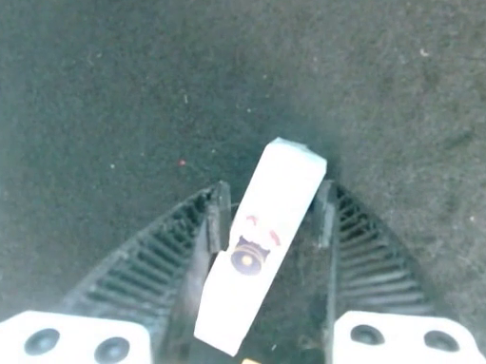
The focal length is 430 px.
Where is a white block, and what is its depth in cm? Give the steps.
Pixel: (270, 232)
Edge pixels: (206, 342), (303, 145)
Apparent size = sqrt((303 - 206)**2 + (342 - 145)**2) = 220 px
Real size ~ 6.9 cm
Depth = focal length * real size / apparent size = 430 * 6.9 / 220 = 13.5 cm
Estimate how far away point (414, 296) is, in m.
0.088
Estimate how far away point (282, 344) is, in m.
0.137
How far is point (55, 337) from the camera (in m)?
0.077
